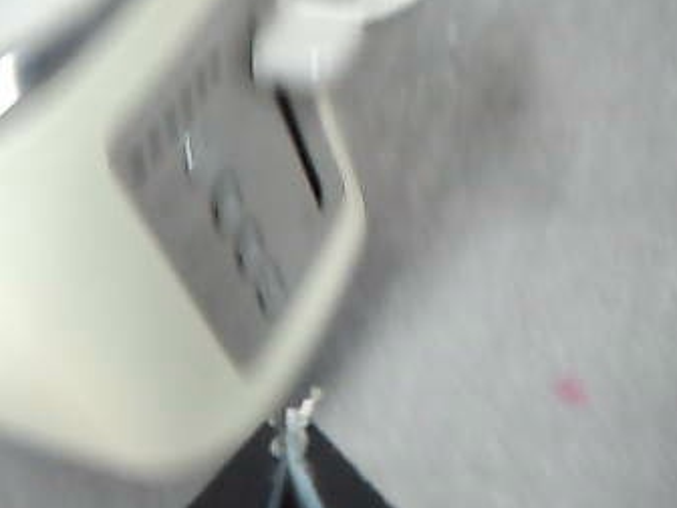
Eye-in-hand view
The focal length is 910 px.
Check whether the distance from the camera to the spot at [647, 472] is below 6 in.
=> no
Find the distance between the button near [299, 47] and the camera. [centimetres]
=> 25.5 cm, roughly.
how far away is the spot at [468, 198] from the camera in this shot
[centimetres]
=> About 38.4 cm from the camera.
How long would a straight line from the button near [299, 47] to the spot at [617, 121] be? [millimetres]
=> About 184 mm apart.
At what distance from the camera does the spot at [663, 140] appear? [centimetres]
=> About 37.6 cm from the camera.
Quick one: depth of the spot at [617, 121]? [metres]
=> Maybe 0.388 m.
